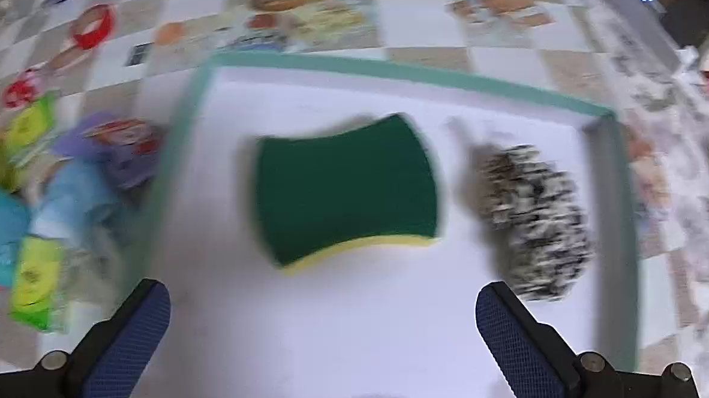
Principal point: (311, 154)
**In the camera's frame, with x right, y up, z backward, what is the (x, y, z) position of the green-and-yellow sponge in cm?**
[2.3, -0.6, -18.7]

